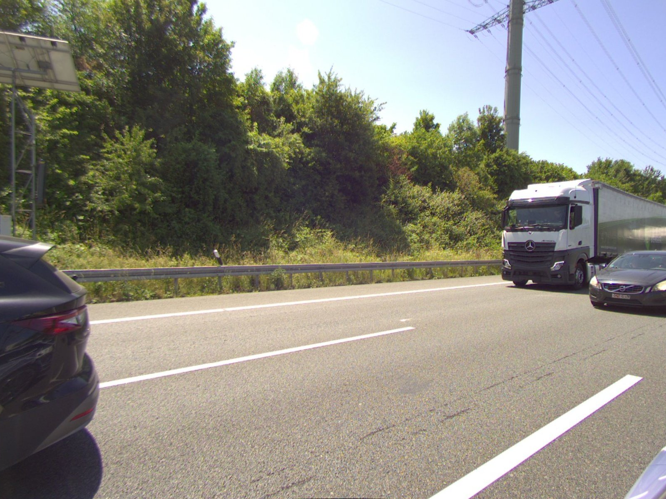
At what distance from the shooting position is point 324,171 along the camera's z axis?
78.1 feet

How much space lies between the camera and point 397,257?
20.9m

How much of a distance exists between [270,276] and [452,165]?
2492cm

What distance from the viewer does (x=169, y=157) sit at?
16.8m

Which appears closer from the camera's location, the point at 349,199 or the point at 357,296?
the point at 357,296

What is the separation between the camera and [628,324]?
7.86 m

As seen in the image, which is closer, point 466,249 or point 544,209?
point 544,209

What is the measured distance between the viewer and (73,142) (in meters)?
16.1

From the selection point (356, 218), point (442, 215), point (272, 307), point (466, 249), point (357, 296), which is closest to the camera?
point (272, 307)

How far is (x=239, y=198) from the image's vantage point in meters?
19.8

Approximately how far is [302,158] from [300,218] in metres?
3.67

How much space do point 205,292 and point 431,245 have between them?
1491 cm

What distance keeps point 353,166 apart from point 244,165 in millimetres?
8811

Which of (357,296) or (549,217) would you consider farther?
(549,217)

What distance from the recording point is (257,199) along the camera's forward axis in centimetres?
2014

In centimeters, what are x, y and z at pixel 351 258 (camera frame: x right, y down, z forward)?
(77, 34, 1672)

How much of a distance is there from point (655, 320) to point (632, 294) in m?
1.17

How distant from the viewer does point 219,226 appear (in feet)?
58.6

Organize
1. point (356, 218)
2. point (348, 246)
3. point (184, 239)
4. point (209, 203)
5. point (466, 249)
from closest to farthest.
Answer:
point (184, 239) → point (209, 203) → point (348, 246) → point (356, 218) → point (466, 249)

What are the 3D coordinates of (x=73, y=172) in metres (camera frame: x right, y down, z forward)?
(-9.91, -2.84, 16.03)

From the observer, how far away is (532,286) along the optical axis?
15.2 m

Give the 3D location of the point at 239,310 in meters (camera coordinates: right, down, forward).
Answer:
(-2.04, 1.29, 9.13)

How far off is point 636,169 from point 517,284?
235ft
